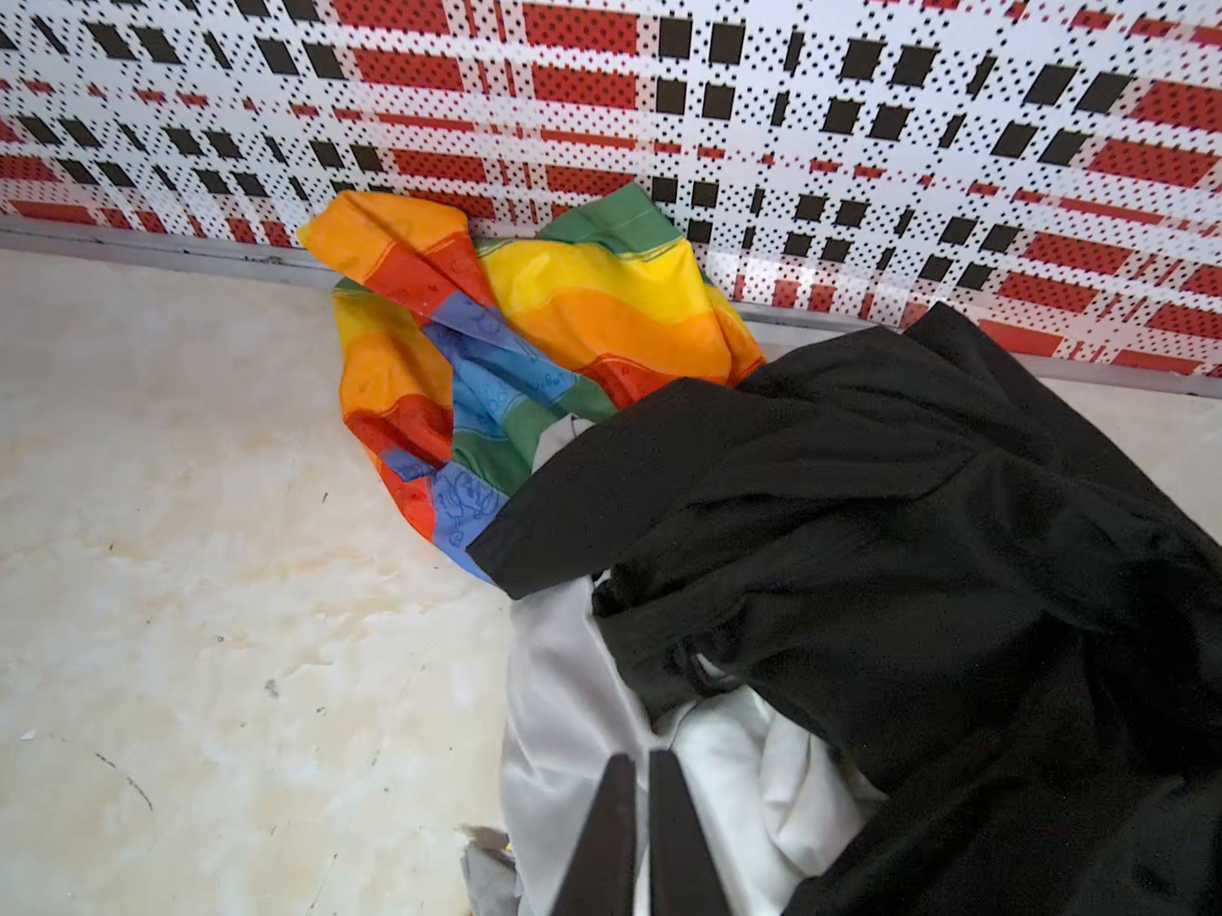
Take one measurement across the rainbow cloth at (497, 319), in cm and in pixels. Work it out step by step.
Physical span ≈ 25.9 cm
Opposite edges: (352, 430), (652, 202)
Span in pixels = √((652 − 352)² + (430 − 202)²) = 377 px
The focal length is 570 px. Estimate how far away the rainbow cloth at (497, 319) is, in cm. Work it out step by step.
Distance = focal length × physical span / span in pixels = 570 × 25.9 / 377 = 39.2 cm
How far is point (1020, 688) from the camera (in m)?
0.193
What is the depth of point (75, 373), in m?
0.415
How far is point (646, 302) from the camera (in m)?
0.429
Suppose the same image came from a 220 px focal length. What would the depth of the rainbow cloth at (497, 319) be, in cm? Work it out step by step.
Distance = focal length × physical span / span in pixels = 220 × 25.9 / 377 = 15.1 cm
